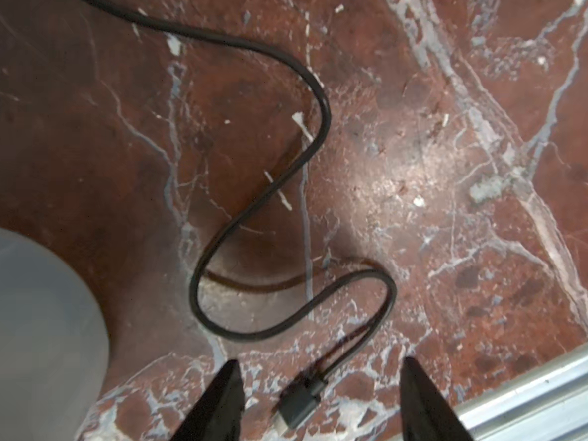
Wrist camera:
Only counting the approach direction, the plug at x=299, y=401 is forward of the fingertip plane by 1.9 cm.
